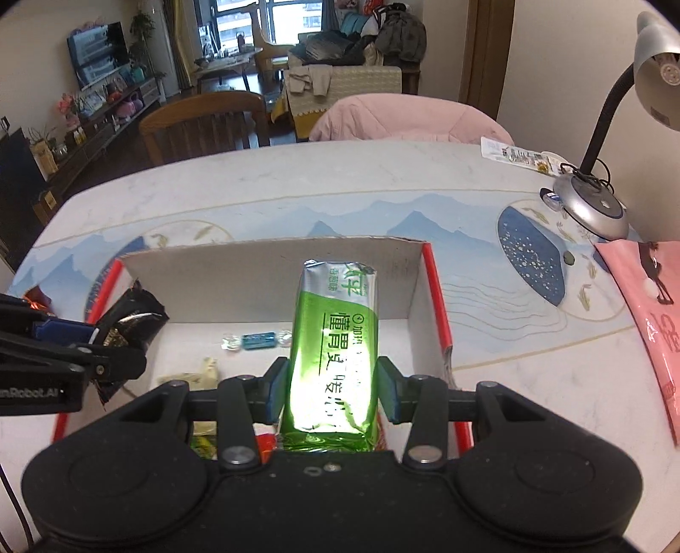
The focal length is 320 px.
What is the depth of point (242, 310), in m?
0.307
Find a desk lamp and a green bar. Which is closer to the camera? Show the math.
Desk lamp: pixel (595, 204), depth: about 40.0 cm
Green bar: pixel (334, 340), depth: about 14.2 cm
Compare the depths: 14.2 < 40.0
Answer: green bar
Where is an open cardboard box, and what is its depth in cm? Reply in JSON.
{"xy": [272, 272], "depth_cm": 26.9}
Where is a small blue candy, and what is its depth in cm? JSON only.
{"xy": [257, 339], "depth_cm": 30.2}
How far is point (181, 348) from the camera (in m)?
0.306
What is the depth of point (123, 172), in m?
2.123
